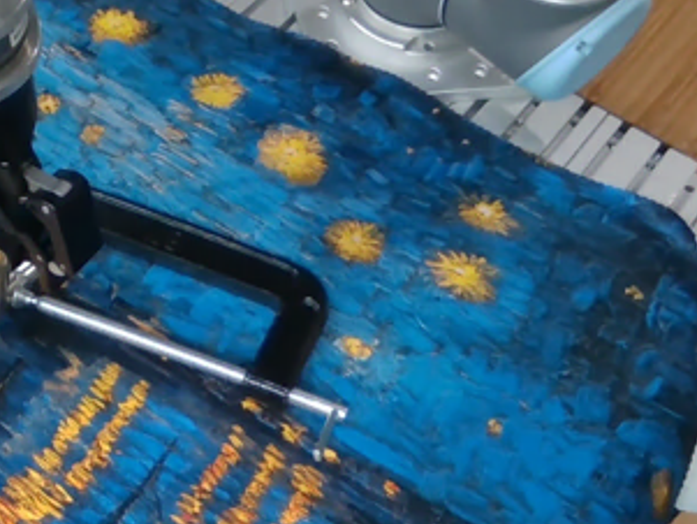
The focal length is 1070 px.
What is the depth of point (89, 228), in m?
0.567
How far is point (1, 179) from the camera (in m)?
0.550
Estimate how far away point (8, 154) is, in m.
0.530
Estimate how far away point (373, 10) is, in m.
1.001
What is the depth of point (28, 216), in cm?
57.5
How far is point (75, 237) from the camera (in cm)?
56.1
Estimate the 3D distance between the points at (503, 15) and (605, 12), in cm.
7.8
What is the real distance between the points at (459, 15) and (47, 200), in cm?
52.7
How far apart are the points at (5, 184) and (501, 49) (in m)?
0.523
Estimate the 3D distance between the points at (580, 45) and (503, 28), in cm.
6.5
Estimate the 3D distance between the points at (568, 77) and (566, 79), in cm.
0.3
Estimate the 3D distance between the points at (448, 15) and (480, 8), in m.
0.039
